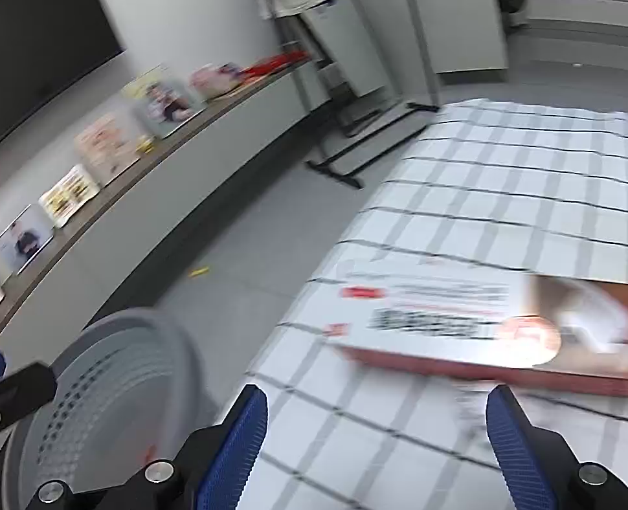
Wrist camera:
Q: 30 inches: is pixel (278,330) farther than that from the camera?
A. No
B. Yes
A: A
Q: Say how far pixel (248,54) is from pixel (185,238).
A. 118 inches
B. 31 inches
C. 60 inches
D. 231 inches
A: B
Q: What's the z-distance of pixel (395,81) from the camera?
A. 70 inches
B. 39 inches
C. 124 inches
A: A
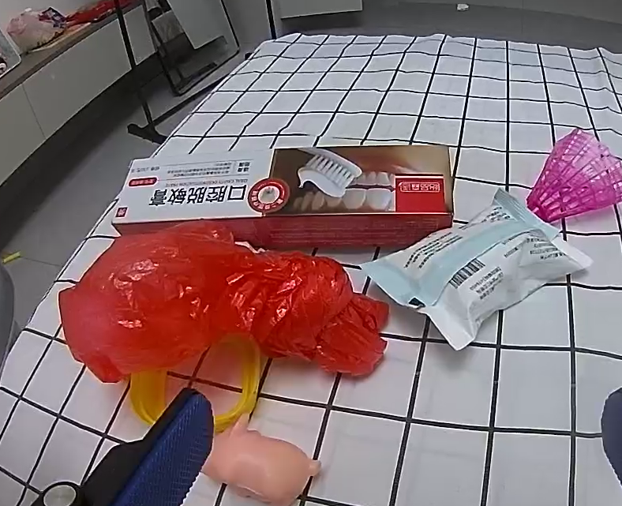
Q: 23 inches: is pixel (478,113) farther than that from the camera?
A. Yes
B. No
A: B
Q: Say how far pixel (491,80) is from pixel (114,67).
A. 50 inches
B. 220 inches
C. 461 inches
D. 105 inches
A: A
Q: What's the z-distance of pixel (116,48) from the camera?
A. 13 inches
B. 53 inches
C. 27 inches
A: B
